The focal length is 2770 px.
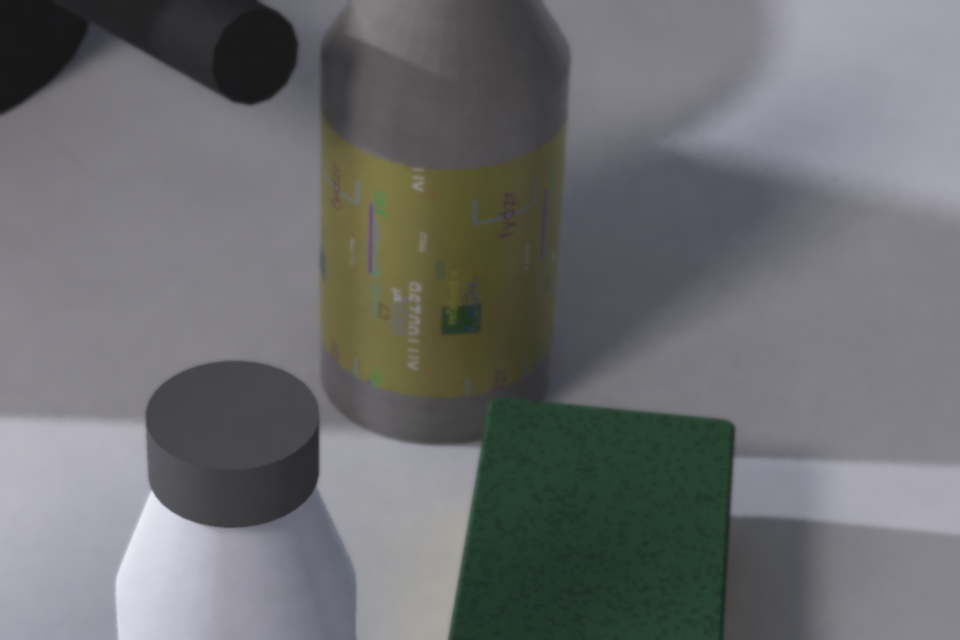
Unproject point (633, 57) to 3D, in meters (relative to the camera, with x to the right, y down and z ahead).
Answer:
(0.046, -0.078, 0.825)

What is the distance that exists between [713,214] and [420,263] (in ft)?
0.461

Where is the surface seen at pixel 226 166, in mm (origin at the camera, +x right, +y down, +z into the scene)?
(-70, -43, 771)

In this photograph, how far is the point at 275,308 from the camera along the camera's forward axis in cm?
72.0

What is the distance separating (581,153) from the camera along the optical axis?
78.3 cm

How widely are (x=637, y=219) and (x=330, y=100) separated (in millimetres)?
145

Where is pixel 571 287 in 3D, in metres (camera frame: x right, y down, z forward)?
(0.024, -0.009, 0.731)

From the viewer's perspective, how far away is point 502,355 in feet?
2.187

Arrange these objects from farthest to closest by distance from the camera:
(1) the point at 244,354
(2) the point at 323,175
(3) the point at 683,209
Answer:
1. (3) the point at 683,209
2. (1) the point at 244,354
3. (2) the point at 323,175

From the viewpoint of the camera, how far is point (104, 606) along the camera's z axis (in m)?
0.628

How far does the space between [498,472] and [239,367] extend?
0.139 metres

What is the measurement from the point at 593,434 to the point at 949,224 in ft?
0.572

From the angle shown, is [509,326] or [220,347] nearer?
[509,326]

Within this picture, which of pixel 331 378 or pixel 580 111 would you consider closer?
pixel 331 378

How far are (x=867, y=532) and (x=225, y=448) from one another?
0.231 metres

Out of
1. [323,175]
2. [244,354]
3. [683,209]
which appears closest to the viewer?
[323,175]

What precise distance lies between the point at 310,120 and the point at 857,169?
156 millimetres

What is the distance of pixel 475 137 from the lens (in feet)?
2.049

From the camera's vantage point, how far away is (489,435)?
2.063 ft

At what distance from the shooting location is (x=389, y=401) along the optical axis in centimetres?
67.2

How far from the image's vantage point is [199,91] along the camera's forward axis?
0.801 meters

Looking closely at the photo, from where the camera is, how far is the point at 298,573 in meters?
0.485

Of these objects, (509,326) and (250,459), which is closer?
(250,459)
